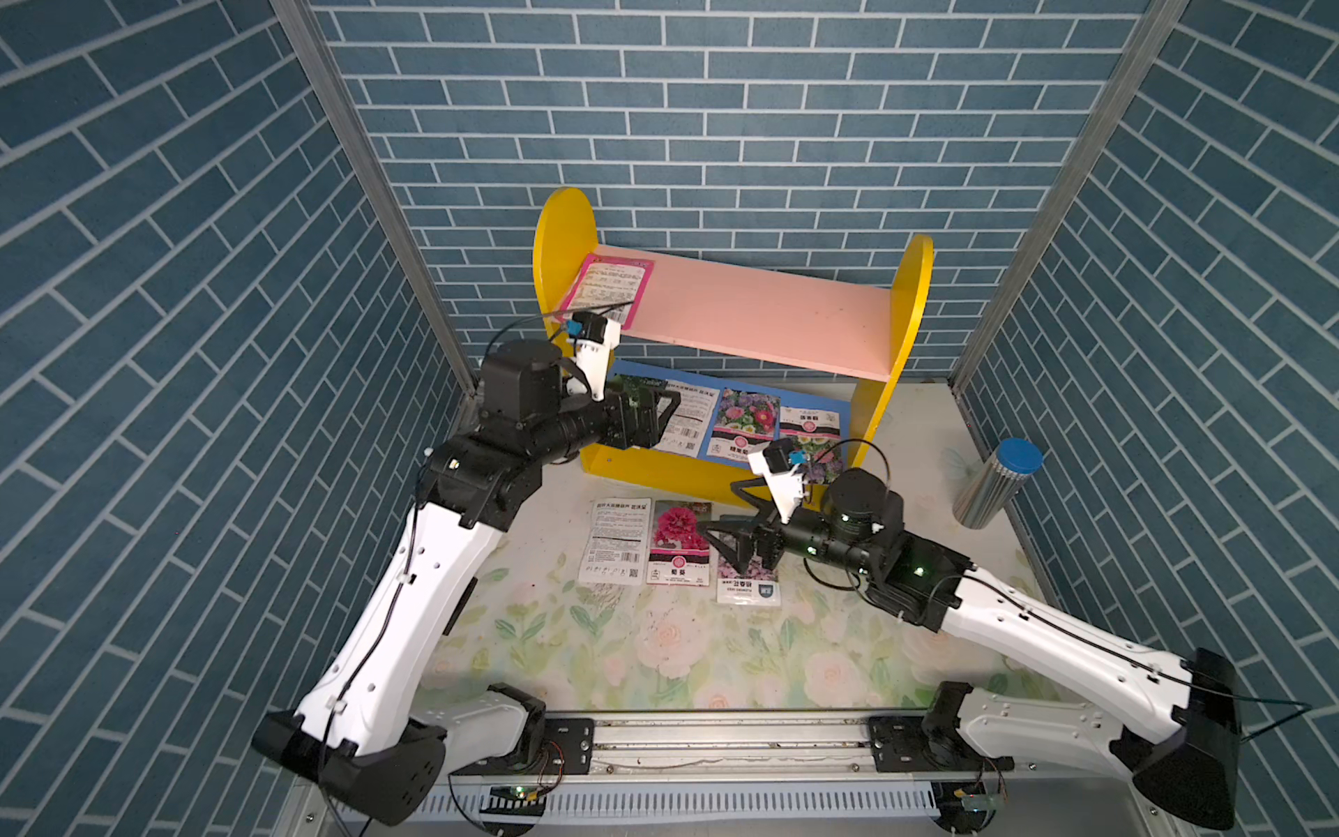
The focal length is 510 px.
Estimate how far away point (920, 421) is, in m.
1.167
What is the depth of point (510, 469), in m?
0.439
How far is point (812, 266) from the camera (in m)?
1.031
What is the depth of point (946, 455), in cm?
110.7
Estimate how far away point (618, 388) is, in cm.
67.0
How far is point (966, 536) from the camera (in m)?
0.991
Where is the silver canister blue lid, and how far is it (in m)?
(986, 499), 0.921 m
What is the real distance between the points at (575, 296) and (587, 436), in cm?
31.7
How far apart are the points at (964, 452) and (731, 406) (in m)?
0.550
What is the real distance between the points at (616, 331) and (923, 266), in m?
0.378
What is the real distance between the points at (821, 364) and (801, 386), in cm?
57.0
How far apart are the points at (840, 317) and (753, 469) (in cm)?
31.3
